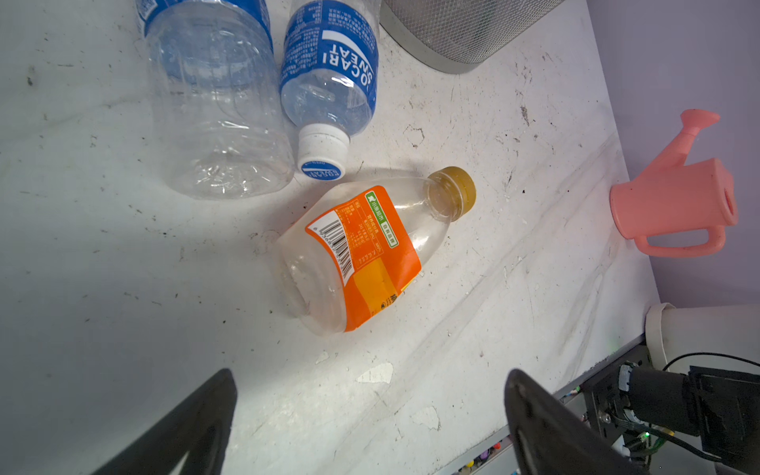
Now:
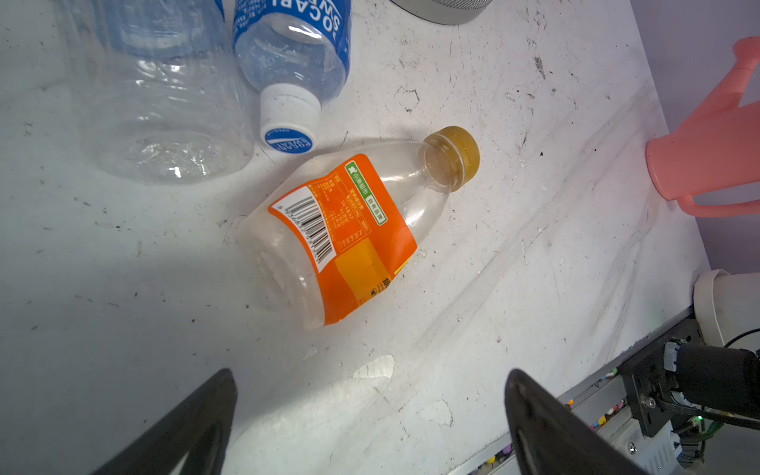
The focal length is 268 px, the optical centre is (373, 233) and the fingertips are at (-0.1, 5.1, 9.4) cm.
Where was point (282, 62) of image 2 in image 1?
[322, 106]
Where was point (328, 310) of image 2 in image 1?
[348, 319]
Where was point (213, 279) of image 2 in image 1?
[243, 285]
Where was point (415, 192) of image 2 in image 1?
[421, 220]
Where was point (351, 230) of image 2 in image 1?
[366, 250]
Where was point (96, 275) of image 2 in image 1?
[144, 276]
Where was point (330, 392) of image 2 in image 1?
[337, 393]
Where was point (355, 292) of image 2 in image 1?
[369, 305]
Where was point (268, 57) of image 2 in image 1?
[311, 100]
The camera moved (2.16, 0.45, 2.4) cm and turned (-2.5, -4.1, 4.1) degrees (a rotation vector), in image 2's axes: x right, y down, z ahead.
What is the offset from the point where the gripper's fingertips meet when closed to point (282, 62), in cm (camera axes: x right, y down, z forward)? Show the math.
Match in image 1: (322, 106)
Lens distortion: small
With the camera's turn undone = (322, 106) rotated by (2.5, 4.1, -4.1) degrees = (331, 96)
Shift in x = 331 − 282 = 49 px
Pixels from centre = 331 − 373 = -42 px
Depth = (focal length × move right − pixels from centre × move ahead) / shift = (268 × 2.16 − (-42) × 2.4) / 49 = (578.88 − (-100.8)) / 49 = 679.68 / 49 = 13.9 cm
Right of the camera ≈ -4.7 cm
Down from the camera ≈ -8.3 cm
Offset = (right, down, depth) − fingertips = (-4.7, -8.3, 13.9) − (-0.1, 5.1, 9.4) = (-4.6, -13.4, 4.5) cm
Is that point where the fingertips would close? no
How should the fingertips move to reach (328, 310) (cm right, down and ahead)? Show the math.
Match in image 1: (348, 319)
Lens distortion: small
With the camera's turn undone = (348, 319) rotated by (2.5, 4.1, -4.1) degrees = (373, 307)
Shift in x = 373 − 328 = 45 px
Pixels from centre = 373 − 373 = 0 px
Depth = (focal length × move right − pixels from centre × move ahead) / shift = (268 × 2.16 − 0 × 2.4) / 45 = (578.88 − 0) / 45 = 578.88 / 45 = 12.9 cm
Right of the camera ≈ -2.2 cm
Down from the camera ≈ 3.5 cm
Offset = (right, down, depth) − fingertips = (-2.2, 3.5, 12.9) − (-0.1, 5.1, 9.4) = (-2.1, -1.6, 3.5) cm
Is that point where the fingertips would close? no
